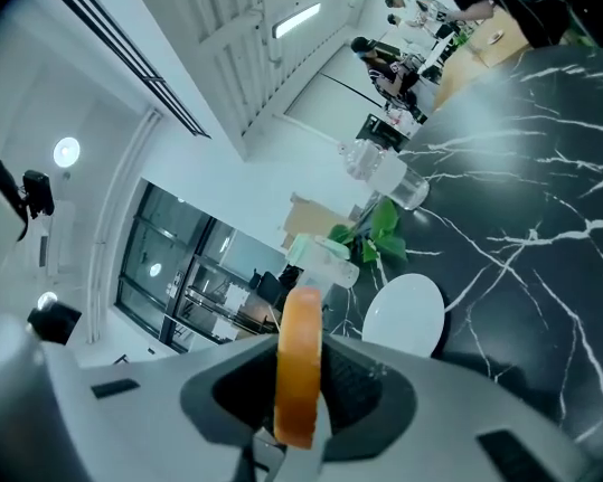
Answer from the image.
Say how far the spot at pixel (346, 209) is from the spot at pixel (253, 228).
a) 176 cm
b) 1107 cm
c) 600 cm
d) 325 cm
a
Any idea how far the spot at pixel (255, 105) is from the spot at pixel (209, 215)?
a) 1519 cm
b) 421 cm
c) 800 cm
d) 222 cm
d
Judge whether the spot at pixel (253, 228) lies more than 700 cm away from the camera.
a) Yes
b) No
b
